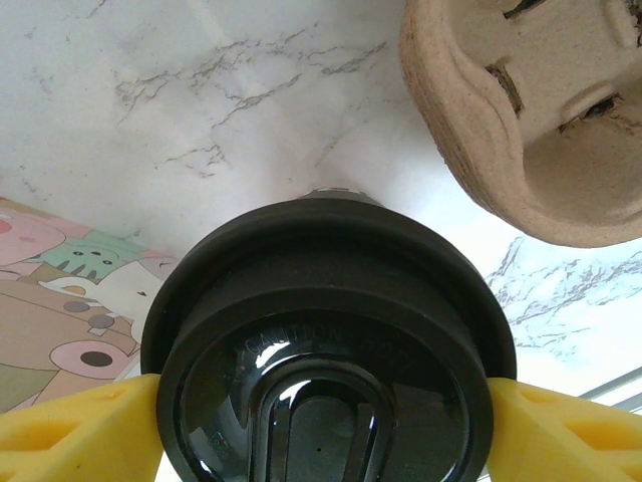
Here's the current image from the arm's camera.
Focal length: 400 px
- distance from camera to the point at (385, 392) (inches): 3.0
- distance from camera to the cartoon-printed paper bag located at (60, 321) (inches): 5.2
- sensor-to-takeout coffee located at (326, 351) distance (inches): 3.0
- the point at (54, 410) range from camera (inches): 2.9
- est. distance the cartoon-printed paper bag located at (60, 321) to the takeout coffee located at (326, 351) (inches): 4.1
